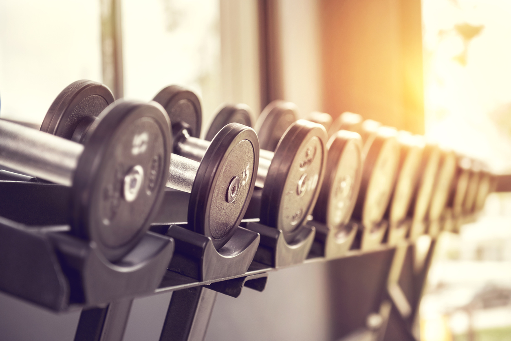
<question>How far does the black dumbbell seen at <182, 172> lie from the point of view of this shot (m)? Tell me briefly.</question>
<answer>The range from the camera to the black dumbbell seen at <182, 172> is 0.773 m.</answer>
